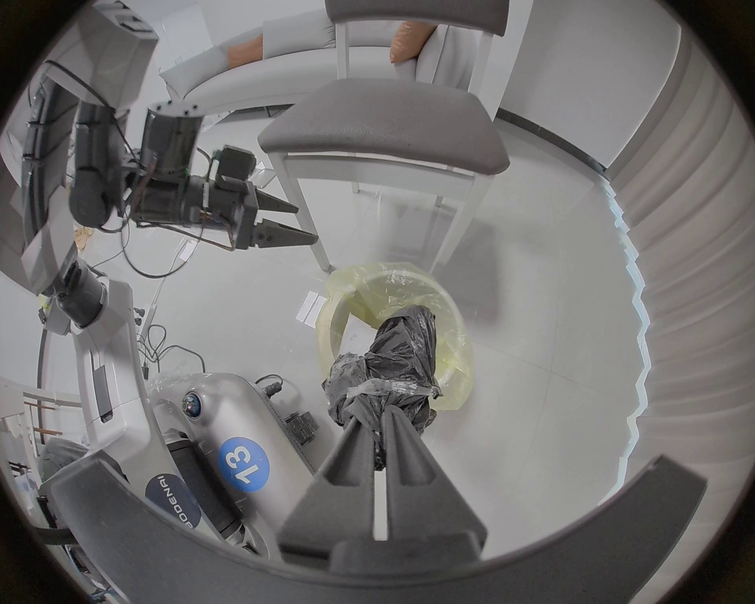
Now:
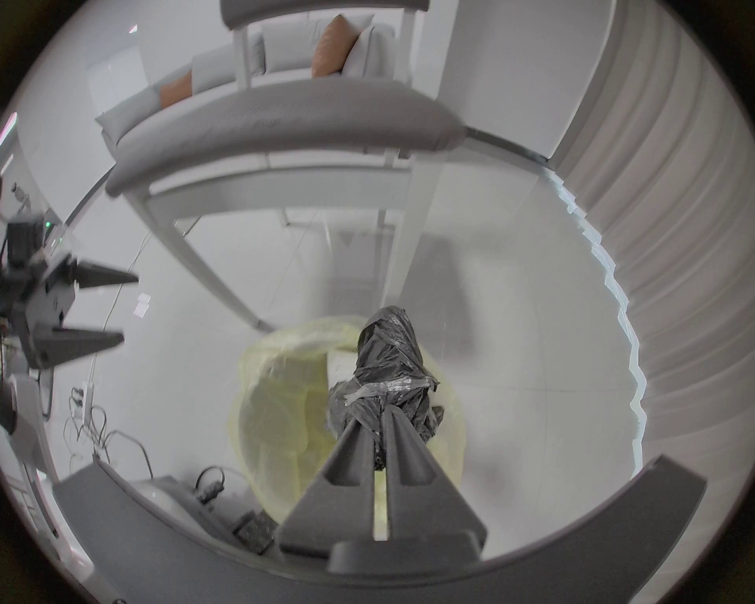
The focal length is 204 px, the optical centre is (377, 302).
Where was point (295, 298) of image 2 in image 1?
[361, 252]
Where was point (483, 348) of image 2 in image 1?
[505, 321]
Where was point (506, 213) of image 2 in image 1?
[552, 213]
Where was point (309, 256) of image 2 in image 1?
[375, 221]
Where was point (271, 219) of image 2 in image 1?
[346, 186]
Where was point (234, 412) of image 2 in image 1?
[328, 312]
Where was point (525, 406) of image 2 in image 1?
[530, 379]
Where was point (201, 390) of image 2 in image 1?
[272, 313]
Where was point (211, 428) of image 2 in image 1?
[275, 343]
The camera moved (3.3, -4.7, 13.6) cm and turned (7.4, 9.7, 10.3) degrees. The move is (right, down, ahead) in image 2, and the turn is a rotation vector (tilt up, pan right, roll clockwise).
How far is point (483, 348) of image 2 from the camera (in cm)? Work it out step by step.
In image 1: (505, 321)
Lens distortion: too large to triangulate
Depth by eye ~ 49.6 cm
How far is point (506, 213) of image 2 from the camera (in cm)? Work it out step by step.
In image 1: (552, 213)
Lens distortion: too large to triangulate
Depth by eye ~ 79.5 cm
